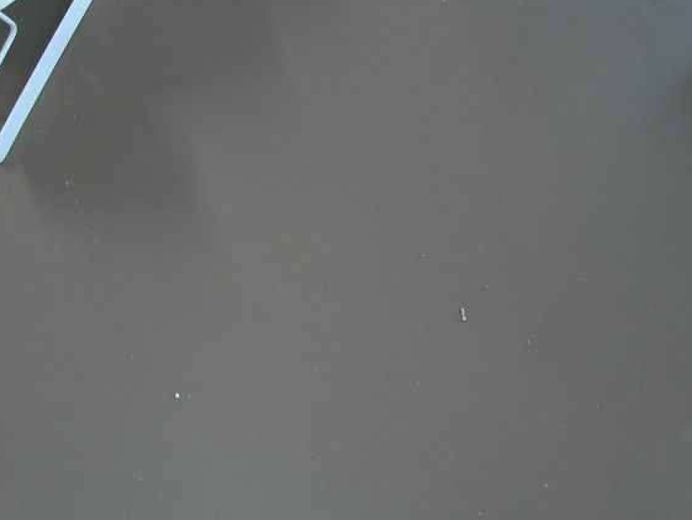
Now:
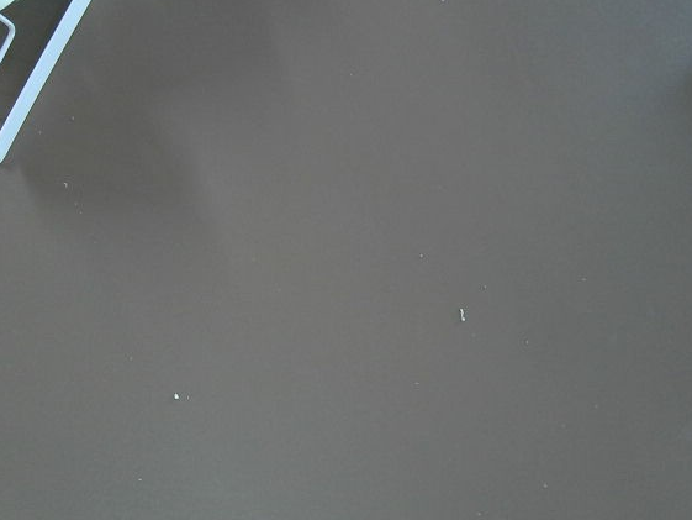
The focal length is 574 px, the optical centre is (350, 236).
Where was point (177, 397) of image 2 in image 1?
[177, 396]
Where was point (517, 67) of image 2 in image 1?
[518, 67]
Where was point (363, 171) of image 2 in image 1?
[364, 170]
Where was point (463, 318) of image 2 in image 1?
[464, 317]
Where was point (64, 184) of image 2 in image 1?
[65, 183]
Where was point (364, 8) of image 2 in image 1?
[365, 7]
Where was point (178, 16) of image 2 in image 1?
[179, 16]
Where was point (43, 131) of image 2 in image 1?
[44, 130]
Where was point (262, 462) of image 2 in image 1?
[262, 461]
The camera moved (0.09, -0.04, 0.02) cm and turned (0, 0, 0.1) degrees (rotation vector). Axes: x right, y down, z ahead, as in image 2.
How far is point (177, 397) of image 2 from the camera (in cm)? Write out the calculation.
Same point in image 1: (177, 396)
Lens distortion: small
With the camera's turn undone = (177, 396) rotated by (0, 0, -0.1) degrees = (177, 396)
Parallax in y = 396 - 397 = -1 px, too small to triangulate
Depth ≈ 36.5 cm
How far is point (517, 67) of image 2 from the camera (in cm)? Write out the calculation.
Same point in image 1: (518, 67)
Lens distortion: small
With the camera's turn undone = (518, 67) rotated by (0, 0, -0.1) degrees = (518, 67)
Parallax in x = 518 - 517 = 1 px, too small to triangulate
Depth ≈ 35.2 cm
